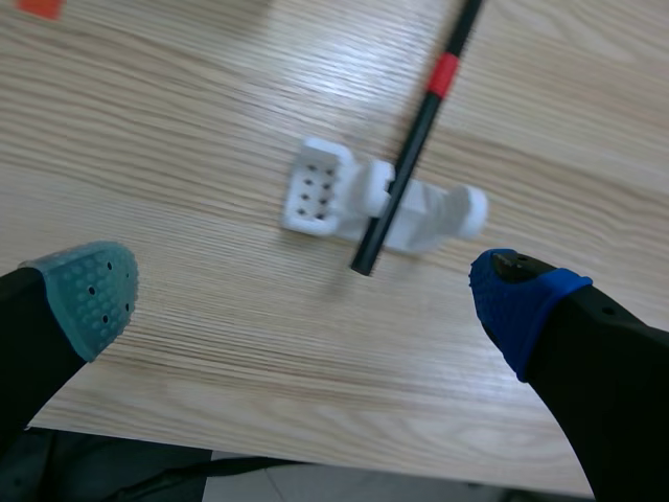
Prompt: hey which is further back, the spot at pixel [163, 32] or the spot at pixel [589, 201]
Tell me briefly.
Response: The spot at pixel [589, 201] is farther.

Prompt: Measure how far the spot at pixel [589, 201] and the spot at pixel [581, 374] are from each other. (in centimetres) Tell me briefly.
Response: My estimate is 22.8 cm.

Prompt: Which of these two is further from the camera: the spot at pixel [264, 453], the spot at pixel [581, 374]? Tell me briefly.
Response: the spot at pixel [264, 453]

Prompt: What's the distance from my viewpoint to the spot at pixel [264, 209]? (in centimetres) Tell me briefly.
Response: The camera is 22.2 cm from the spot at pixel [264, 209].

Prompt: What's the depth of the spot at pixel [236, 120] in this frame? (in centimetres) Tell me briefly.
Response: I'd say 21.9 cm.

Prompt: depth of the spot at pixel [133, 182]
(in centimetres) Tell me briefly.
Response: Its depth is about 20.9 cm.

